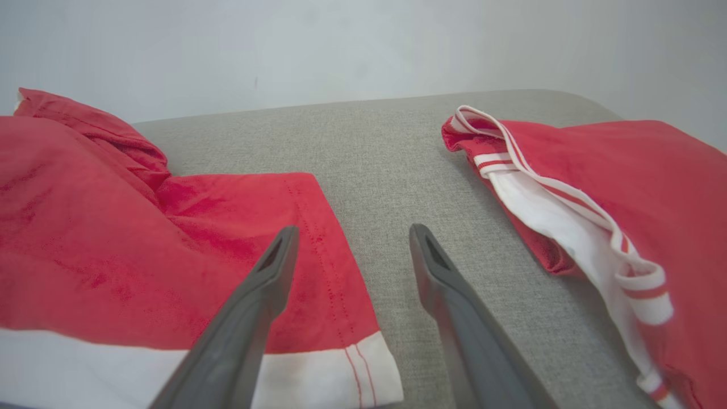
closest to cam between pixel [315, 246] and pixel [343, 76]?
pixel [315, 246]

Pixel [315, 246] from pixel [128, 96], distance? In centimetres, please. Digits only.
56.0

What's the depth of pixel [469, 147] in this frame? In centimetres, please. Digits only.
18.8

Depth of pixel [128, 96] from the viewer? In centimetres, please. Digits only.
47.4

Let me know the depth of pixel [345, 107]. In centimetres, please. Digits only.
33.6

